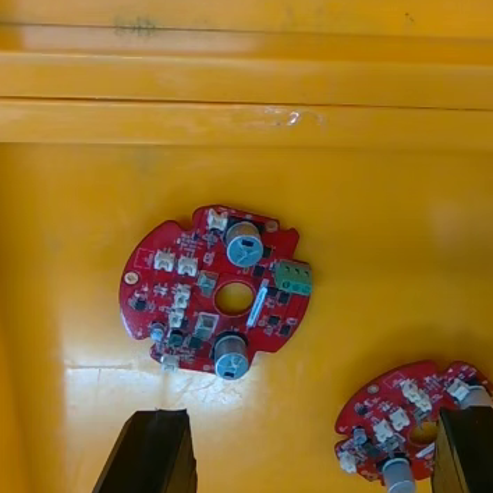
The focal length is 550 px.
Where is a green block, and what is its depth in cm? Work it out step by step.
Location: (293, 279)
Edges: (275, 279), (311, 279)
Span in pixels = 311 - 275 = 36 px
Physical span ≈ 1.8 cm
Distance = focal length * physical span / span in pixels = 550 * 1.8 / 36 = 27.5 cm
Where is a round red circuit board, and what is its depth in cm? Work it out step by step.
Location: (171, 287)
Edges: (120, 308), (307, 266)
Span in pixels = sqrt((307 - 120)^2 + (308 - 266)^2) = 192 px
Physical span ≈ 9.2 cm
Distance = focal length * physical span / span in pixels = 550 * 9.2 / 192 = 26.4 cm
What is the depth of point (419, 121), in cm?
19.0
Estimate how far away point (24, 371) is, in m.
0.286
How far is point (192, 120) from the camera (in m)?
0.186
